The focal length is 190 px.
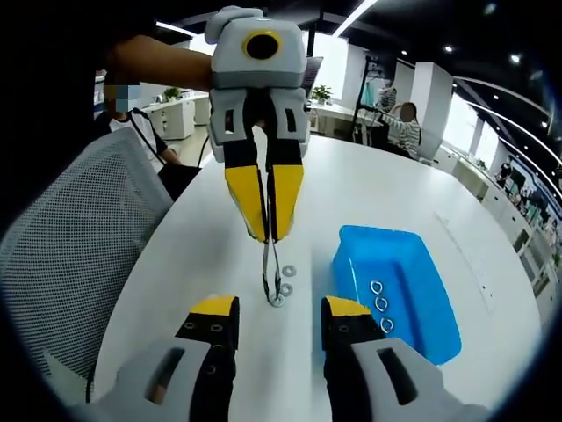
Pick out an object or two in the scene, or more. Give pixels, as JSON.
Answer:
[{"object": "tweezers", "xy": [270, 258]}]

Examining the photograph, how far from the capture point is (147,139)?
2.201ft

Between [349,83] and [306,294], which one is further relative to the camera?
[349,83]

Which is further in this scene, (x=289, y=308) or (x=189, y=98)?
(x=189, y=98)

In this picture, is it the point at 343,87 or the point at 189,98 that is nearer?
the point at 189,98

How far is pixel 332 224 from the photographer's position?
0.281 metres

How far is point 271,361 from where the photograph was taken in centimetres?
12.6

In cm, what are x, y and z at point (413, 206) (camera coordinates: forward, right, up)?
(36.2, 31.1, 2.1)

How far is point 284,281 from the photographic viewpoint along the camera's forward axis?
0.642ft

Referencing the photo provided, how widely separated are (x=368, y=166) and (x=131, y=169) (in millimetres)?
578

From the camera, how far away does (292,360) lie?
129 mm

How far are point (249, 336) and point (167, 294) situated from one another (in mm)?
99

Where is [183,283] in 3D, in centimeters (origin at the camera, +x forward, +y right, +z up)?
(17.5, -10.8, -7.6)

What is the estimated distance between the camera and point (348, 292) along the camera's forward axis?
6.18 inches

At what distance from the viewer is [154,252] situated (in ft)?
0.647

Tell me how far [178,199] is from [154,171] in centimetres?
6.5

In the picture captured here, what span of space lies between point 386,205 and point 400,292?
0.211m

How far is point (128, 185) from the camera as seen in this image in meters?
0.203
